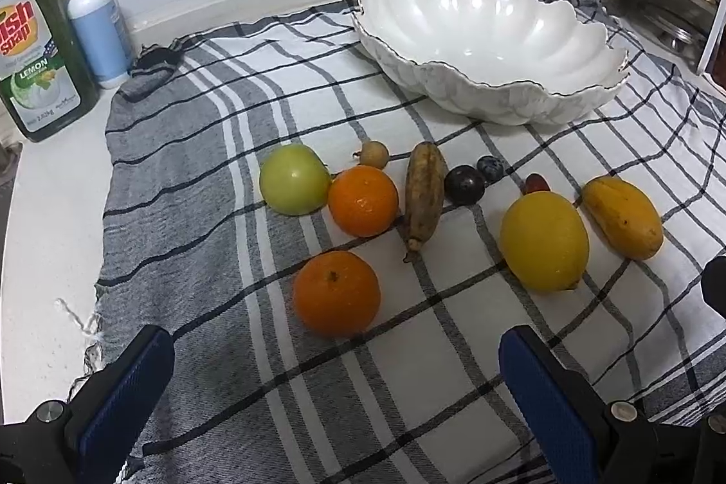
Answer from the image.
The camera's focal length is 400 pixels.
Operator: Starting above the green apple, does the gripper need to move right in the image to reach the dark plum?
a. yes
b. no
Robot: a
Operator: Looking from the camera, should the label 'the green apple is on the right of the dark plum' be rejected?
a. yes
b. no
Robot: a
